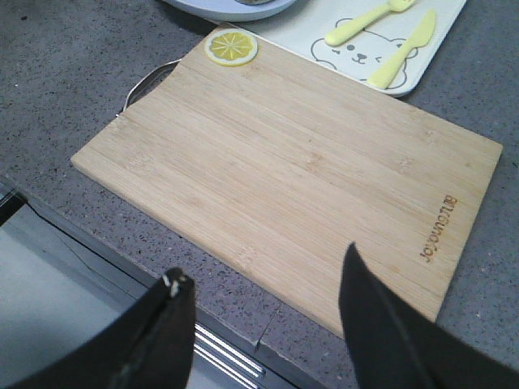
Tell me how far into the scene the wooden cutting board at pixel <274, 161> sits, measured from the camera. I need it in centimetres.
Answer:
36.8
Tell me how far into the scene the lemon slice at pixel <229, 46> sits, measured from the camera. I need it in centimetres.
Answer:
44.4
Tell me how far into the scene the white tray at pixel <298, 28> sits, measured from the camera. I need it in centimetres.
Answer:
49.2
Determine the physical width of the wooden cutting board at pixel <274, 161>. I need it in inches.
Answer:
12.9
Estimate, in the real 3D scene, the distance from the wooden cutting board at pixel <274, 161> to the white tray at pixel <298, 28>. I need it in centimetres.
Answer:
21.3
